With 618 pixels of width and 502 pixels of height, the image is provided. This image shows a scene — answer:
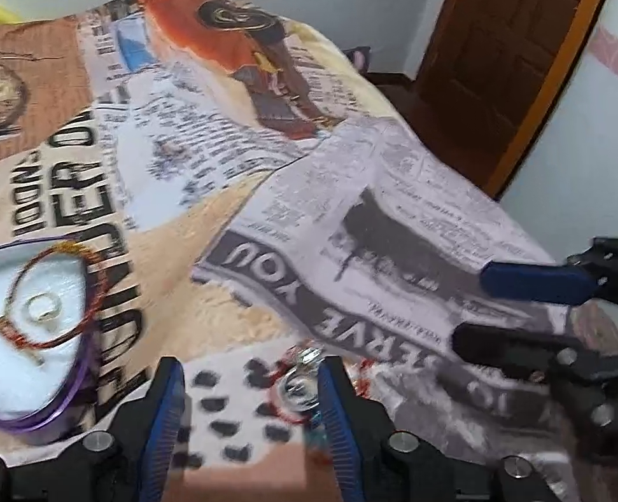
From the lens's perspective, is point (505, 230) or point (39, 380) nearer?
point (39, 380)

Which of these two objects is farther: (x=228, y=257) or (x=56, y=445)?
(x=228, y=257)

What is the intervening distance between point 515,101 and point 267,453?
1.95m

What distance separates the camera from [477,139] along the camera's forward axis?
183.6 cm

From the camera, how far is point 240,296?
0.575 feet

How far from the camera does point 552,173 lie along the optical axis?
1.04 m

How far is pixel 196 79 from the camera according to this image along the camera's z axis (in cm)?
38.7

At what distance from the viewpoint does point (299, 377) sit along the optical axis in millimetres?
161

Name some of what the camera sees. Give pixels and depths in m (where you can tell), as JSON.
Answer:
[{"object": "beaded bracelet", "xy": [55, 299]}, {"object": "heart-shaped box", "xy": [7, 381], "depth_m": 0.127}]

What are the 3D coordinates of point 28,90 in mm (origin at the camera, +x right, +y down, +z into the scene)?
(-356, -219, 383)

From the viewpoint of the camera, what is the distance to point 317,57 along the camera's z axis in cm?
58.8

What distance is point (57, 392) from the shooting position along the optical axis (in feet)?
0.42

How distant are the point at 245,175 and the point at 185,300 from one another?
10.0 centimetres

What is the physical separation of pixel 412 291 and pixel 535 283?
0.254 ft

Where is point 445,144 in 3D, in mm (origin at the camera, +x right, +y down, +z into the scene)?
(687, -526, 1807)

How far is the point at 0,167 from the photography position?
273 millimetres

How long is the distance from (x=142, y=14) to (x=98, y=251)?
0.57 metres

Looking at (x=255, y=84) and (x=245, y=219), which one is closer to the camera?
(x=245, y=219)
